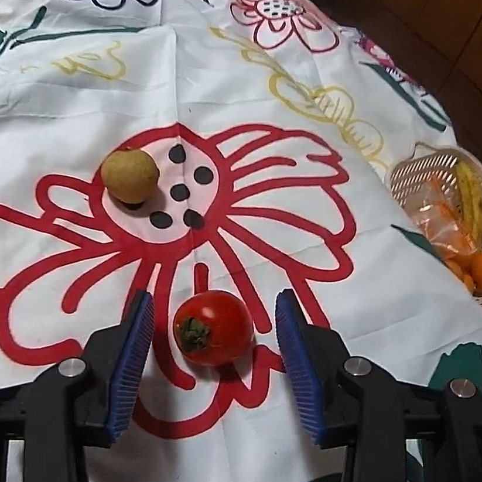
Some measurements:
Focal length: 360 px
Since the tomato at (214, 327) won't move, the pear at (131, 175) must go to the right in the image to meet it.
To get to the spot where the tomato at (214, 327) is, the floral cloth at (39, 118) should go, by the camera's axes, 10 centimetres to the right, 9 centimetres down and 7 centimetres back.
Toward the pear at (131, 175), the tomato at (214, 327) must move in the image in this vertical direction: up.
